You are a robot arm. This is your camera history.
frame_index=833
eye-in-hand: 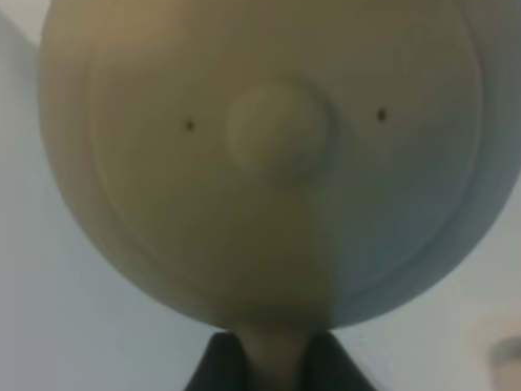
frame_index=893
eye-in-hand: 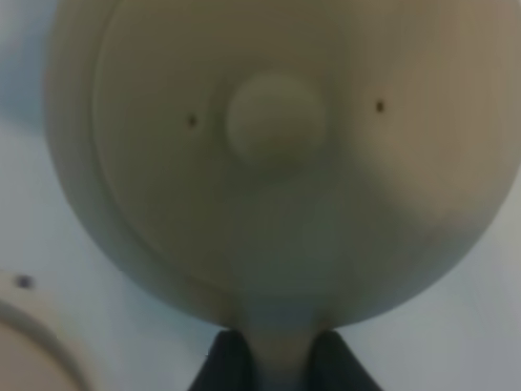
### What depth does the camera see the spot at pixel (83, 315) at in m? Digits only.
0.268

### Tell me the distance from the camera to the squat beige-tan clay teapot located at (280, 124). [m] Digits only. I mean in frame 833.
0.093

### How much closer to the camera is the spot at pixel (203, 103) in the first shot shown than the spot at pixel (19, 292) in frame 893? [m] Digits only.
0.178

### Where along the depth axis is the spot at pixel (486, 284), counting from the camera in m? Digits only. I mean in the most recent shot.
0.212

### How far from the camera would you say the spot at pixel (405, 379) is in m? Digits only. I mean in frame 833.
0.449

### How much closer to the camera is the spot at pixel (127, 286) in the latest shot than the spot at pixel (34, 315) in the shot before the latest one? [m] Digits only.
0.125

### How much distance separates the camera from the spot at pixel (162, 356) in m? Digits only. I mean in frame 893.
0.261

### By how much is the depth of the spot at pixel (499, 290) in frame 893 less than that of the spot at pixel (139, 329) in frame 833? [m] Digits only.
0.191

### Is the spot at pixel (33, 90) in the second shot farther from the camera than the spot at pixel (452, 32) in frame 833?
yes

